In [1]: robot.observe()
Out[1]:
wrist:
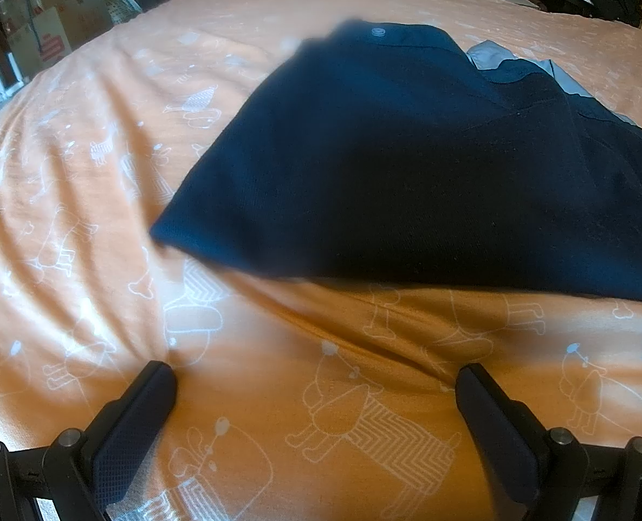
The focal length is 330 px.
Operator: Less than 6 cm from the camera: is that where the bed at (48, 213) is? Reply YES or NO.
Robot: NO
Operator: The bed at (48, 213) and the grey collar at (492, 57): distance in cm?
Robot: approx. 41.7 cm
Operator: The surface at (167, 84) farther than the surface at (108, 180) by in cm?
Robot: approx. 8.7 cm
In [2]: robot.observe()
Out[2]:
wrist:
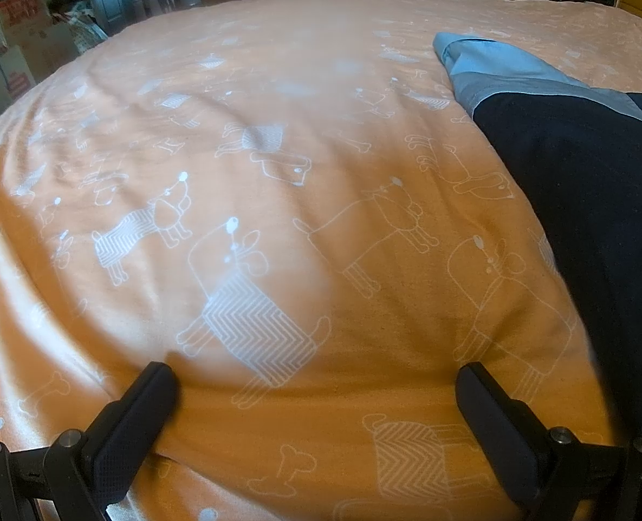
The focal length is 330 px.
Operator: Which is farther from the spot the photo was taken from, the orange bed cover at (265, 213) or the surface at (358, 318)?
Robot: the orange bed cover at (265, 213)
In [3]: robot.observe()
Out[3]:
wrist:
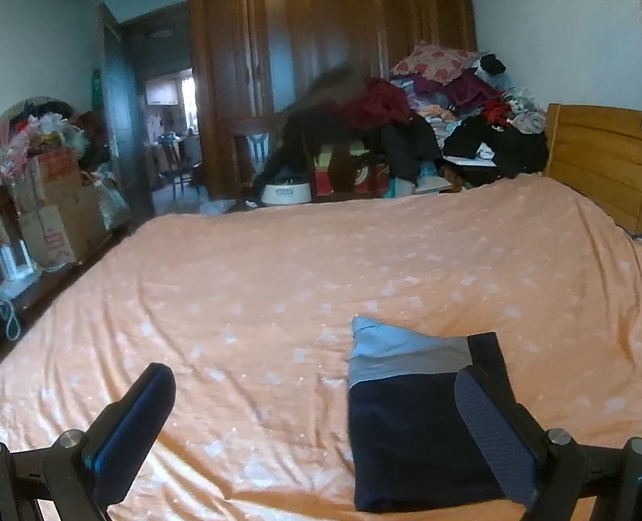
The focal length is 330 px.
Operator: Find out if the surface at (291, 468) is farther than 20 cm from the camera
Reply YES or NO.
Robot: YES
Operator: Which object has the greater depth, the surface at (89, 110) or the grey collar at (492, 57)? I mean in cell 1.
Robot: the grey collar at (492, 57)
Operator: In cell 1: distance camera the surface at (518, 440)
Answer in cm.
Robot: approx. 6.2 cm
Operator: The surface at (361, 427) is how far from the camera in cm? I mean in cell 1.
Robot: approx. 9.1 cm
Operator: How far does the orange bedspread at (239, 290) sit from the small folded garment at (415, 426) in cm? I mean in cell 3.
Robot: approx. 54.6 cm
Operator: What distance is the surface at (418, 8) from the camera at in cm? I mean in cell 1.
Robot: approx. 49.1 cm
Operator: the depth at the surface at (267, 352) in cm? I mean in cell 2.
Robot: approx. 9.9 cm
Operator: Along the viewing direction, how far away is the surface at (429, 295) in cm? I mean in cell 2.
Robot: approx. 10.8 cm
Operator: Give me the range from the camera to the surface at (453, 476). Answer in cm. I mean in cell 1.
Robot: approx. 8.0 cm
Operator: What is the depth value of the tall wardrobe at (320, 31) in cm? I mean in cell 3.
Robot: approx. 179.7 cm
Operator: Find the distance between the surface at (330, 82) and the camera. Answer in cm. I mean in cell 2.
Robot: approx. 23.3 cm
